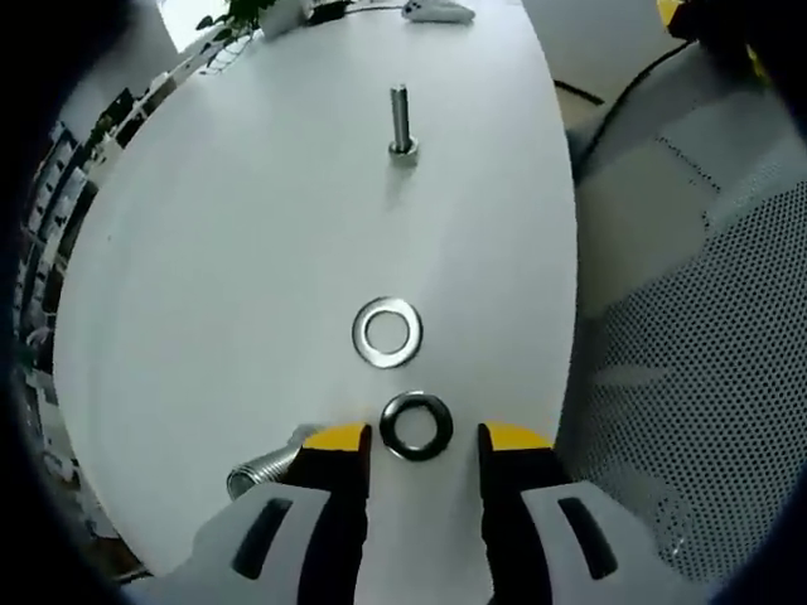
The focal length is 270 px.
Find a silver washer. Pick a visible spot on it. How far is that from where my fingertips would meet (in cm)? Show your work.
Where the fingertips would meet: pixel (414, 411), depth ≈ 12.4 cm
Silver washer: pixel (382, 359), depth ≈ 13.8 cm
Ahead = object depth - fingertip depth = 13.8 - 12.4 = 1.4 cm
Right of the fingertips ≈ -1.7 cm
Down from the fingertips ≈ -2.3 cm
Distance = √(ahead² + right² + down²) = √(1.4² + (-1.7)² + (-2.3)²) = 3.2 cm
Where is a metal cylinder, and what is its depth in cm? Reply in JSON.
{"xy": [399, 95], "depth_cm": 11.4}
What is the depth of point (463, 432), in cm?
12.8
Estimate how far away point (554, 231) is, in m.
0.157
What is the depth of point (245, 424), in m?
0.129
